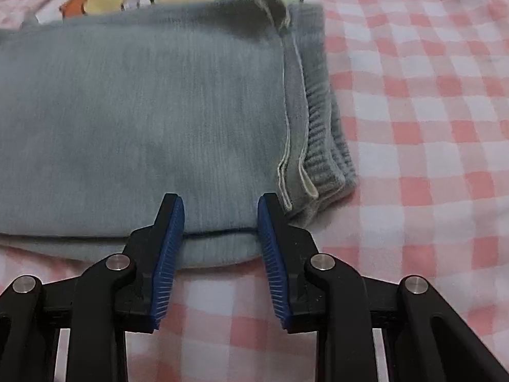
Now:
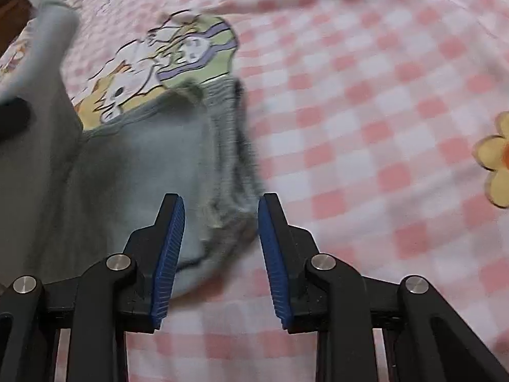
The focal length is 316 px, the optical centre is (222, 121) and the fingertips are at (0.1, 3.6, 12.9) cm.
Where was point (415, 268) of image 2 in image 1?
[482, 281]
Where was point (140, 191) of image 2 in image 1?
[180, 109]
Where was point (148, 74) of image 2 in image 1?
out of view
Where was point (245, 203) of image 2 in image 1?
[339, 169]
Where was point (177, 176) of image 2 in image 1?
[240, 105]
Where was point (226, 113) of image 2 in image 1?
[316, 46]
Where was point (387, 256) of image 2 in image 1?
[462, 264]
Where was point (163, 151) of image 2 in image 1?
[219, 67]
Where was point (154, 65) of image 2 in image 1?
out of view
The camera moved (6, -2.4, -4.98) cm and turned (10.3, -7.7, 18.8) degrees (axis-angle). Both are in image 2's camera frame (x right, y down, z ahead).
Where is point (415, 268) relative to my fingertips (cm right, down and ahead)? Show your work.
Match in image 1: (482, 281)
Lens distortion: too large to triangulate
Estimated depth ≈ 11.1 cm
Right of the camera ≈ 8.6 cm
Down from the camera ≈ 6.6 cm
Offset = (right, down, depth) − fingertips = (8.6, 6.6, 11.1) − (0.1, 3.6, 12.9) = (8.5, 3.0, -1.8) cm
Between the fingers? no
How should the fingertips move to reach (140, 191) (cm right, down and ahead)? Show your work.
Match in image 1: (180, 109)
Lens distortion: small
Corrected for the turn = (180, 109) rotated by (-10.3, 7.7, -18.8) degrees = (229, 172)
Parallax in x = 229 − 140 = 89 px
Pixels from centre = 229 − 222 = 7 px
Depth = (focal length × move right − pixels from centre × move ahead) / parallax = (316 × 6 − 7 × (-4.98)) / 89 = (1896 − (-34.86)) / 89 = 1930.86 / 89 = 21.7 cm
Right of the camera ≈ -5.9 cm
Down from the camera ≈ 4.9 cm
Offset = (right, down, depth) − fingertips = (-5.9, 4.9, 21.7) − (0.1, 3.6, 12.9) = (-6.0, 1.3, 8.8) cm
Between the fingers? no
